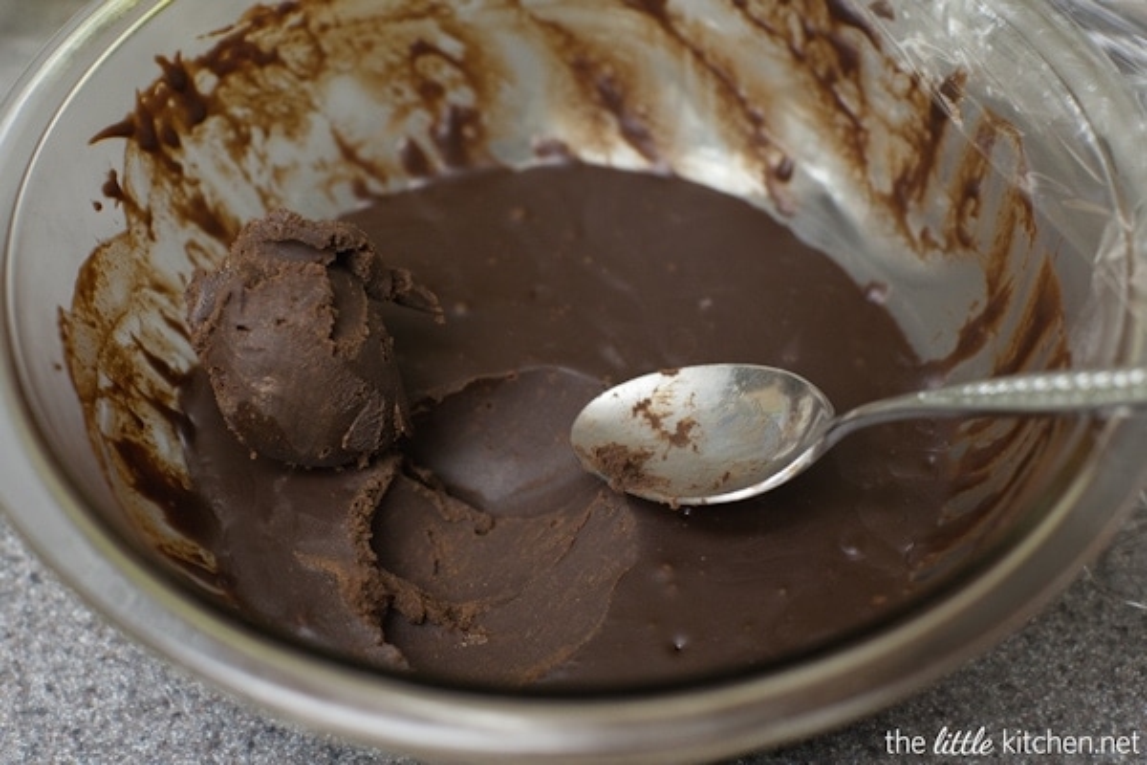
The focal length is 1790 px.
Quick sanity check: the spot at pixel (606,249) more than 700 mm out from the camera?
No
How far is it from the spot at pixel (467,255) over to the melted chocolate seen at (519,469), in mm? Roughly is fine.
I'd say 56 mm.
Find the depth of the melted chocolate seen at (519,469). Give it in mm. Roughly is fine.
357 mm, roughly.
